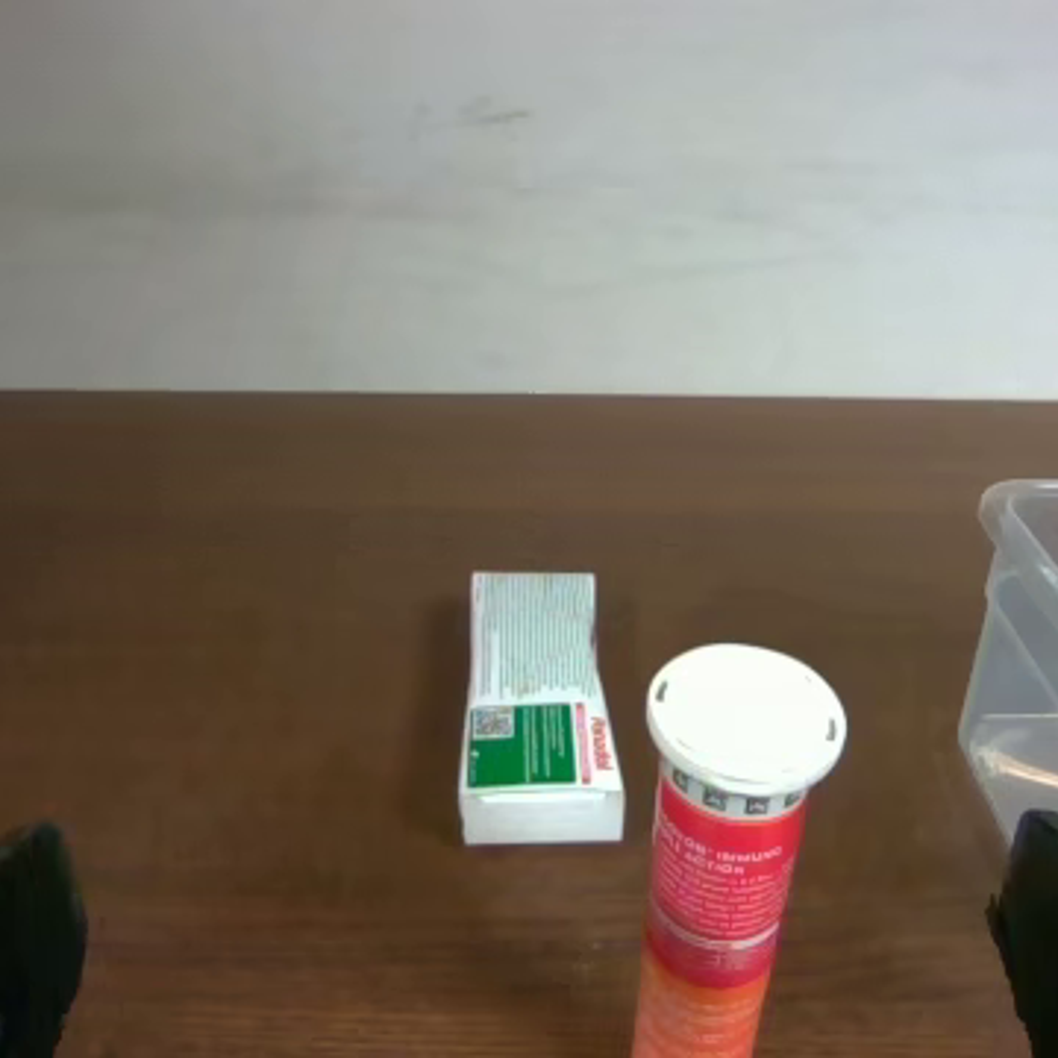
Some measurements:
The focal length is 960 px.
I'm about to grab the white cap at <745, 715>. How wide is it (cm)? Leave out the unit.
3.4
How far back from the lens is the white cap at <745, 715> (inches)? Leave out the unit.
6.4
